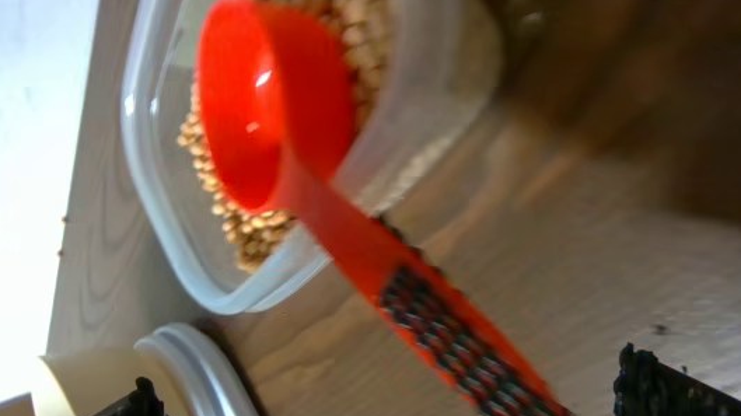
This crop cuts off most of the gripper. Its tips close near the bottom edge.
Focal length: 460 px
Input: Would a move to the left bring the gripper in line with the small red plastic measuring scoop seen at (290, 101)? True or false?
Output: True
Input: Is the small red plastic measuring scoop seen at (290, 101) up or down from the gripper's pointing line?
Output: up
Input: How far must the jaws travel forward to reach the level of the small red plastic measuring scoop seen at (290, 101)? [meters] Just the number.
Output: 0.06
